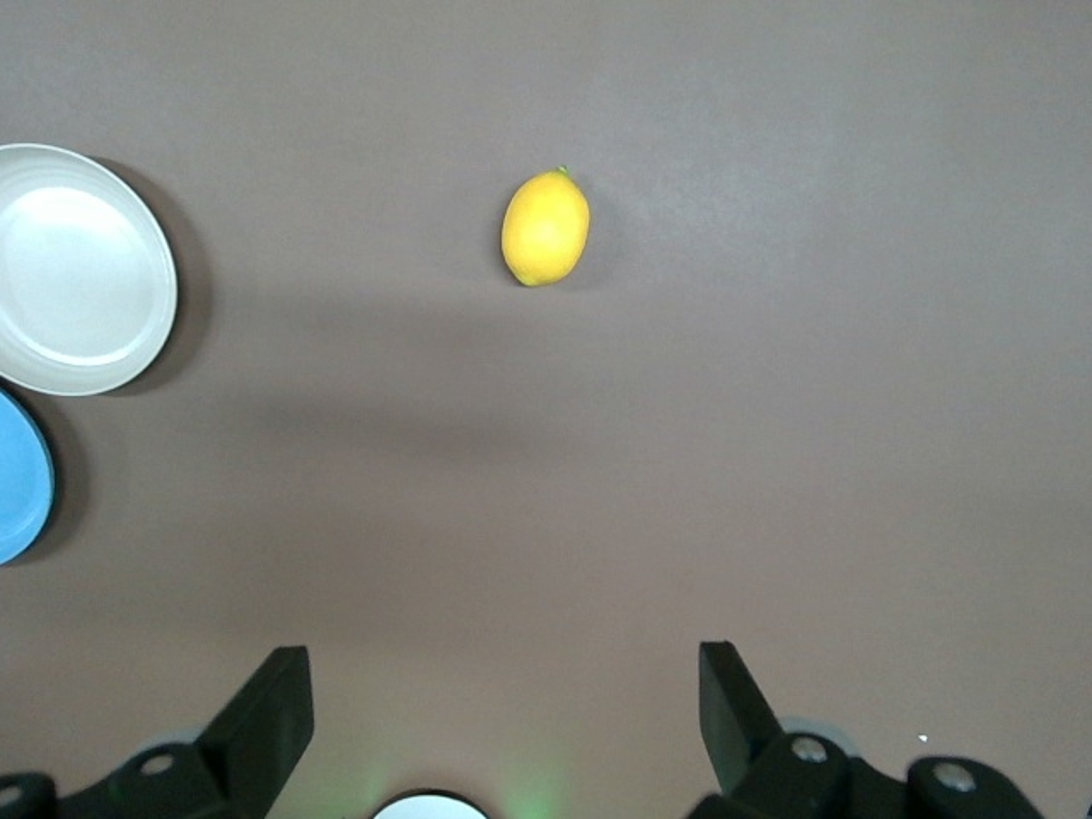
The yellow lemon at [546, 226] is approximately 0.07 metres in width.
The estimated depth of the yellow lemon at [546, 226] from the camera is 0.49 metres.
